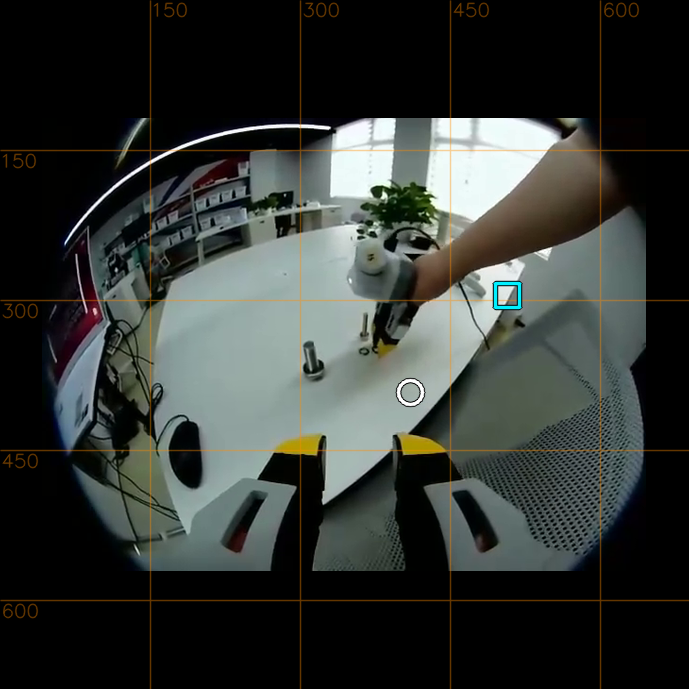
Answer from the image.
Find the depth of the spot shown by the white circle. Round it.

~31 cm

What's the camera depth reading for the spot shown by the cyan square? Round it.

~62 cm

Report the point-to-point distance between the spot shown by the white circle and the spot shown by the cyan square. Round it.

~66 cm

